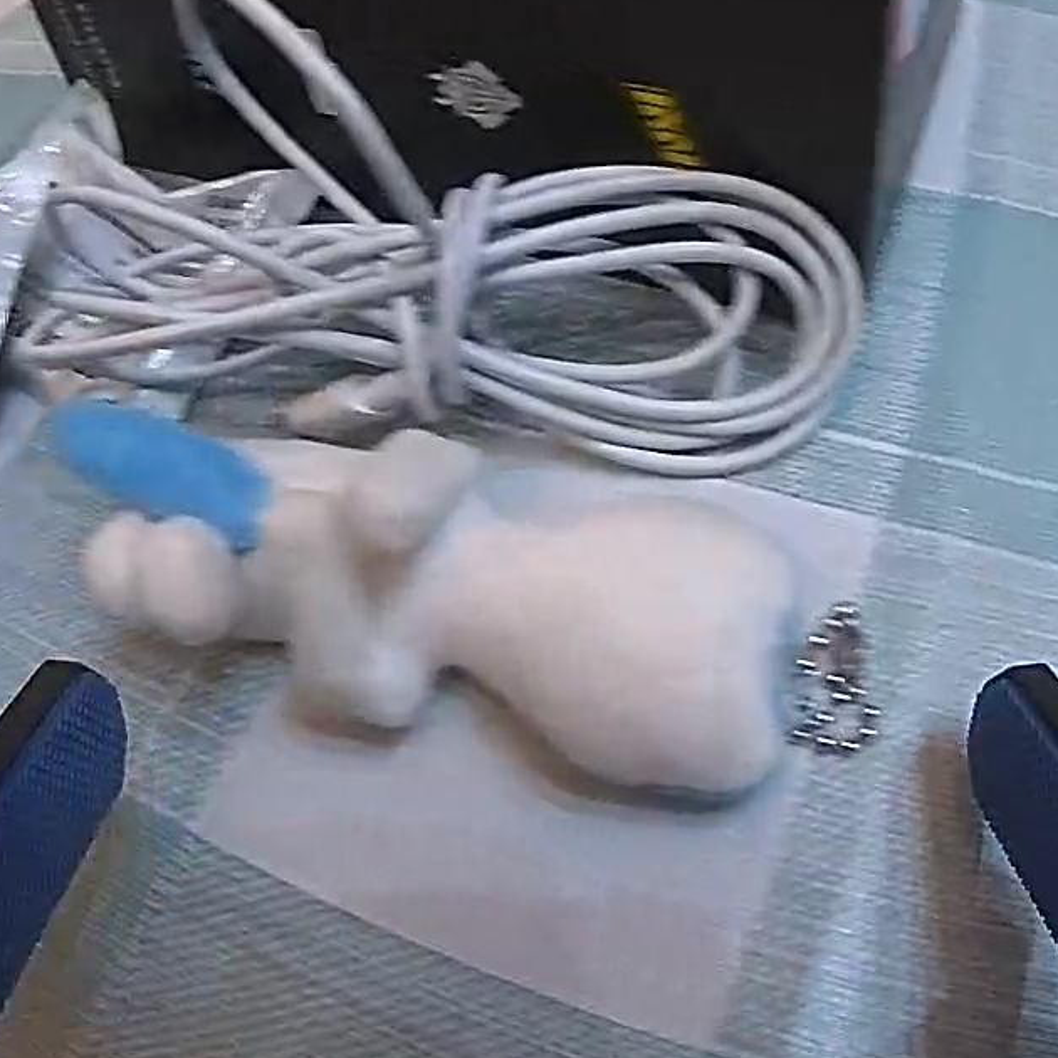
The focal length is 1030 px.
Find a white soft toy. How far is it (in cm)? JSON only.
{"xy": [633, 632], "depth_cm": 11.4}
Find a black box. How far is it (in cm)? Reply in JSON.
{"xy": [521, 26], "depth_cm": 14.4}
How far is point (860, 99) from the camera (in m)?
0.127
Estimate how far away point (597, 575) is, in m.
0.118
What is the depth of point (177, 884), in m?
0.120
